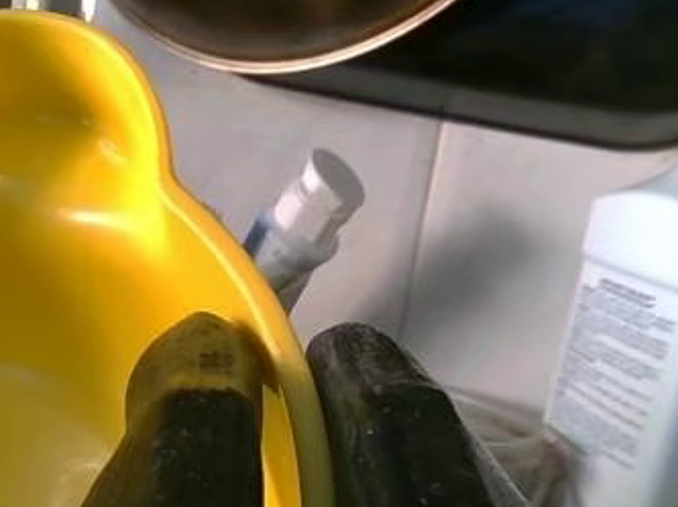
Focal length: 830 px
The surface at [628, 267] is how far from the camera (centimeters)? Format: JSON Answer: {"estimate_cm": 30.6}
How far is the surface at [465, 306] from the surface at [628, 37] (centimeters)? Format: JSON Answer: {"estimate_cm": 13.1}
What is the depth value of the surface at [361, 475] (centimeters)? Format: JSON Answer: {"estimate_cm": 7.0}
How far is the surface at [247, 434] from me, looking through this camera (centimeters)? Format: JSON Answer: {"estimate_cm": 7.0}
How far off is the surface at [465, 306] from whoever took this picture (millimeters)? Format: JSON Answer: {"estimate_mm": 390}
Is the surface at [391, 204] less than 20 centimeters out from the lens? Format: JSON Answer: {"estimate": false}
